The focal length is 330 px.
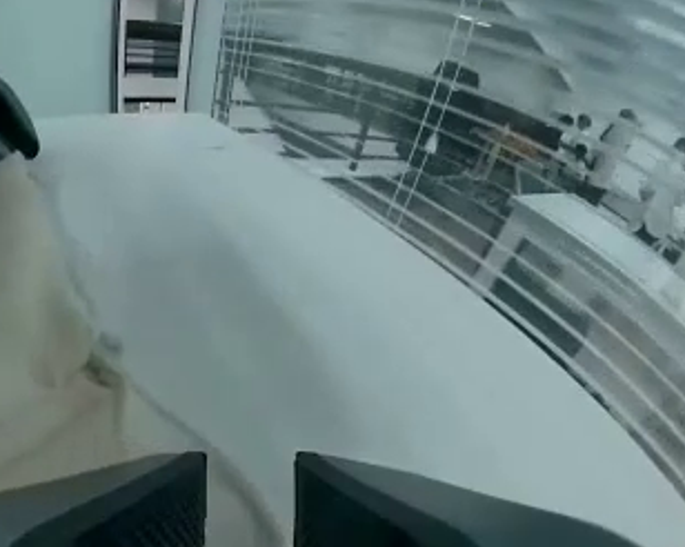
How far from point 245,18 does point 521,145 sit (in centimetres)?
49.6

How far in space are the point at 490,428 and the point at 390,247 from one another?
198mm

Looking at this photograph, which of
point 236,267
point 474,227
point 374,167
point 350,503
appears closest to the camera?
point 350,503

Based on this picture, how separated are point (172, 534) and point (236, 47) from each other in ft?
2.228

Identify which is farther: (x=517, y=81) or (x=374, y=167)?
(x=374, y=167)

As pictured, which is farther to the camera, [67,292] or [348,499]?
[67,292]

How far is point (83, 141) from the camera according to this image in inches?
13.75

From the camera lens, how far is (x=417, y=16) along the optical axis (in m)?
0.313

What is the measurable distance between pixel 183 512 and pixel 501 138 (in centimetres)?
34.3

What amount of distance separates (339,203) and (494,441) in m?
0.299

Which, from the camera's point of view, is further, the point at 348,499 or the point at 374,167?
the point at 374,167

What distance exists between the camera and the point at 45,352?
0.128 metres

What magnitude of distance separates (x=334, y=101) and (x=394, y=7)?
132 mm

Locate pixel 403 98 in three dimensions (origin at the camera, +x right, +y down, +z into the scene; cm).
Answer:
(7.1, -18.4, 34.8)

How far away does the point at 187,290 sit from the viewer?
0.207 meters

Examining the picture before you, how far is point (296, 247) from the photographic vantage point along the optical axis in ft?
0.967

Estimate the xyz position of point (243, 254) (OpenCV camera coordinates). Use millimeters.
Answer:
(-78, -16, 261)

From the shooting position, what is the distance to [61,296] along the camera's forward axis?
0.514 ft

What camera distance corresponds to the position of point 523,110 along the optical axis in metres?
0.273

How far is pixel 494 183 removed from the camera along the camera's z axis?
304 mm

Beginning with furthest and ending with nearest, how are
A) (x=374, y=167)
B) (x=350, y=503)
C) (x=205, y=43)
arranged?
1. (x=205, y=43)
2. (x=374, y=167)
3. (x=350, y=503)

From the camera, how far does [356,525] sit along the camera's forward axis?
0.067m

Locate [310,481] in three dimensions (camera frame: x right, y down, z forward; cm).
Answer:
(-0.7, 5.9, 8.6)
